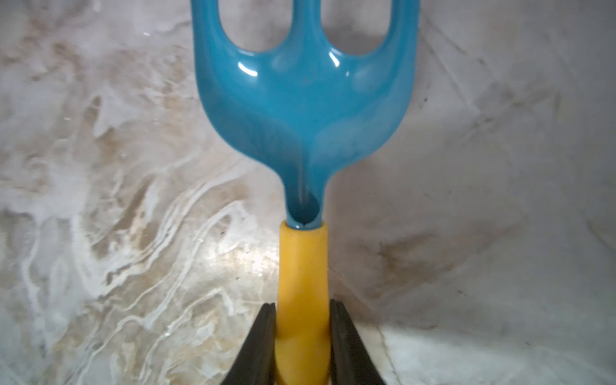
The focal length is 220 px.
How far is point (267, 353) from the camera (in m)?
0.069
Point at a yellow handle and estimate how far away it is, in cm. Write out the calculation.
Location: (302, 353)
Opposite edges: (277, 303), (328, 304)
Span in pixels = √((328 − 277)² + (304 − 303)²) = 51 px
Real span ≈ 1.7 cm
Distance from the camera = focal length × real span / span in pixels = 220 × 1.7 / 51 = 7.3 cm
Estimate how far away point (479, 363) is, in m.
0.101
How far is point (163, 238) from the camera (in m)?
0.125
